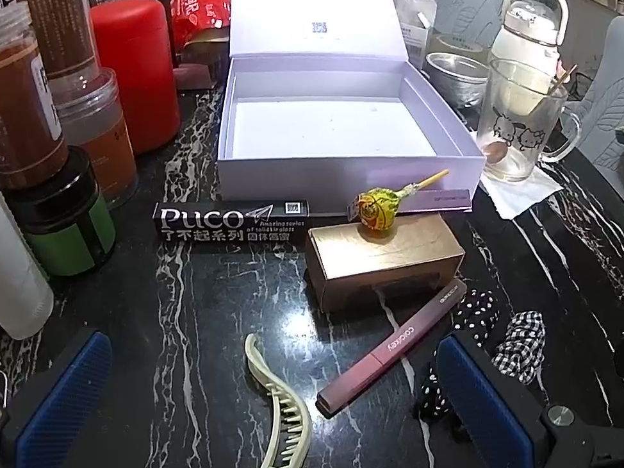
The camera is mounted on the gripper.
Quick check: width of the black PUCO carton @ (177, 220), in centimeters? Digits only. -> 3.1
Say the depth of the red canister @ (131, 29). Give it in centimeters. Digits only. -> 30.9
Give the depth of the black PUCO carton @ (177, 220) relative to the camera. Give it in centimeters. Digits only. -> 28.9
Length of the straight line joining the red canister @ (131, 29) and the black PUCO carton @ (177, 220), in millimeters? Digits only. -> 180
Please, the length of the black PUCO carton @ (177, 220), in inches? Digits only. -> 4.6
